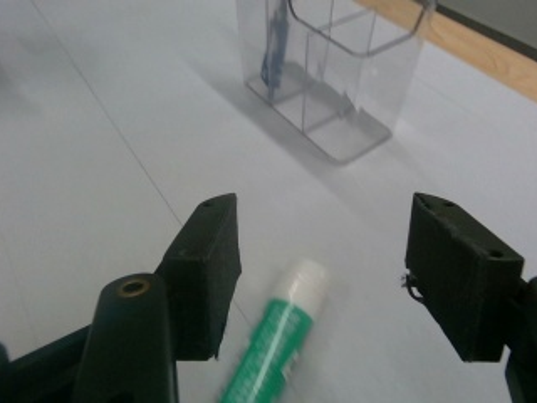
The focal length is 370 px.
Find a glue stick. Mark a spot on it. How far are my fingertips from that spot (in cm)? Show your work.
Where the fingertips would meet: pixel (320, 222), depth ≈ 11.2 cm
Glue stick: pixel (255, 385), depth ≈ 15.0 cm
Ahead = object depth − fingertip depth = 15.0 − 11.2 = 3.8 cm
Right of the fingertips ≈ -2.4 cm
Down from the fingertips ≈ 7.0 cm
Total distance = √(ahead² + right² + down²) = √(3.8² + (-2.4)² + 7.0²) = 8.3 cm
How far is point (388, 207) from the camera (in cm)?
23.9
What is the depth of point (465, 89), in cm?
31.9
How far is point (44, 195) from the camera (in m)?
0.239
